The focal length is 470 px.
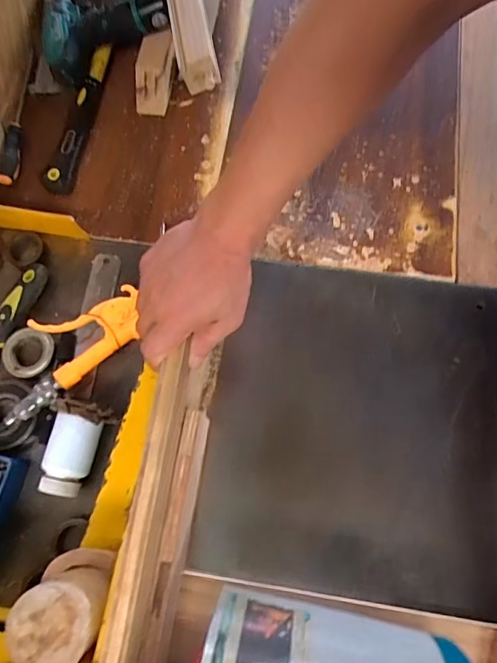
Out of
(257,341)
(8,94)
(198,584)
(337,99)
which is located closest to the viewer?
(337,99)

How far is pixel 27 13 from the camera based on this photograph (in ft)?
2.216

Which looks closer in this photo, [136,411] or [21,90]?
[136,411]

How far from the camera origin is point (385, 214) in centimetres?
61.0

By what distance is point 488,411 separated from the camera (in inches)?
21.15

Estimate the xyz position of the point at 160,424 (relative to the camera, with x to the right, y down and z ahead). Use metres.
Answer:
(-0.074, 0.078, 0.395)

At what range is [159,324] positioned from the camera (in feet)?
1.283

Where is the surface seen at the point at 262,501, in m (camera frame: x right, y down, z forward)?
(0.016, 0.188, 0.517)

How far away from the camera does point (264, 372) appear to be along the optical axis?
1.880ft

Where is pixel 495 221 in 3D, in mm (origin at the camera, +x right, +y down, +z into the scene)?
(324, -145, 615)

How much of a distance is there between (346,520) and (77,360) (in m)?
0.343

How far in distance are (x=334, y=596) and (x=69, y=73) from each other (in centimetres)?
73.6

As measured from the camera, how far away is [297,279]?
0.589m

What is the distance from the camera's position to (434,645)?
0.400 m

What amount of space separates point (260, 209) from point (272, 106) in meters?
0.075

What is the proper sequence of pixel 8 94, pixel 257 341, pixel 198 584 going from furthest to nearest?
pixel 8 94 → pixel 257 341 → pixel 198 584

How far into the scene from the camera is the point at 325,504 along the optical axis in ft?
1.683

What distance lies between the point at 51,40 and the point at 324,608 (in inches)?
30.22

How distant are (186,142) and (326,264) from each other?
0.266m

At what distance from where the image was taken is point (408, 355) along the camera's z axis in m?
0.557

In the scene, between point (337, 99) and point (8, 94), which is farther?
point (8, 94)

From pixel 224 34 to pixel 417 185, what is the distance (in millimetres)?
389

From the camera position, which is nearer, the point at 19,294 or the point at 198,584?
the point at 198,584
